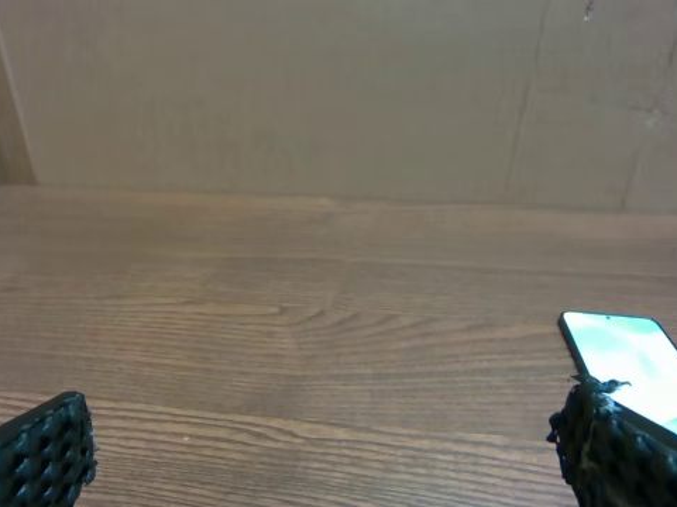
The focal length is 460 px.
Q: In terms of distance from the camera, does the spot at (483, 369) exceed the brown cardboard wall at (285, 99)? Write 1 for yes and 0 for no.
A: 0
